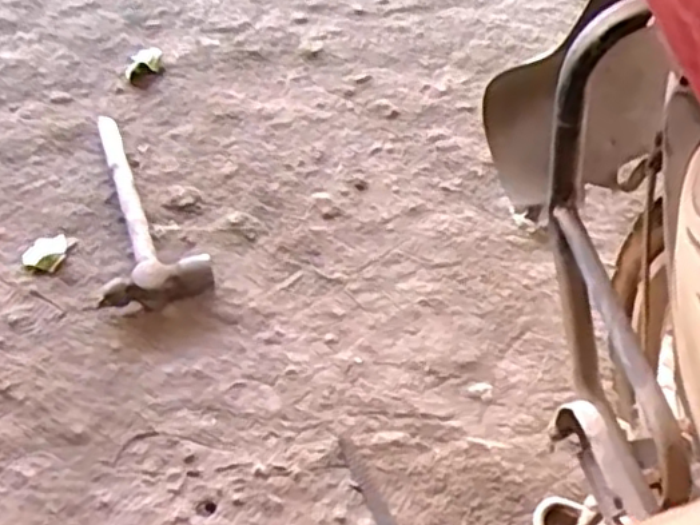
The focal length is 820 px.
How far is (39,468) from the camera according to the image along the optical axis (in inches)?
33.32

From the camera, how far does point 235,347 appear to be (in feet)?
3.002

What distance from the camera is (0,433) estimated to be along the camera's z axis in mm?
861

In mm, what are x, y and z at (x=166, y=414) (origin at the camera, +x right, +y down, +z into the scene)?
(-195, 161, 872)

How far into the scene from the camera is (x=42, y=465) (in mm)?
848

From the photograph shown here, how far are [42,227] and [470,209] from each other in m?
0.528

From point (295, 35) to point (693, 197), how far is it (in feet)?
2.754

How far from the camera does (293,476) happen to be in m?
0.832

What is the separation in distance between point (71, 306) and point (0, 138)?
272 millimetres

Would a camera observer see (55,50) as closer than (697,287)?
No

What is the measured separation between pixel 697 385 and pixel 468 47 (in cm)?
81.9

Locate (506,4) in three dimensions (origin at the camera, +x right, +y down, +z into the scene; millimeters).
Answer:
(234, -384, 1221)

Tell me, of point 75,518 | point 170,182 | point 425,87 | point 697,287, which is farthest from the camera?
point 425,87

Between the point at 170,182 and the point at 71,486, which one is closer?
the point at 71,486

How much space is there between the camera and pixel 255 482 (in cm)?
83.0

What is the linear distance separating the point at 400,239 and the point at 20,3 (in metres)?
0.653

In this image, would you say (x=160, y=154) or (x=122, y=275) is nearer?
(x=122, y=275)

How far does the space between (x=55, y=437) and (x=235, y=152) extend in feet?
1.349

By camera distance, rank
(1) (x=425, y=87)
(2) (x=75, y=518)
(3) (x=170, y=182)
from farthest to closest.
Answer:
(1) (x=425, y=87), (3) (x=170, y=182), (2) (x=75, y=518)

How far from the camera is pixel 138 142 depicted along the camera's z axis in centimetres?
106.4

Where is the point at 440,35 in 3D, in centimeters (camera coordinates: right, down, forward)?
(13.0, -32.7, 118.2)

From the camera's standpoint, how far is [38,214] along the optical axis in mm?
1015

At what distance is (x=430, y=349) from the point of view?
91.3 cm
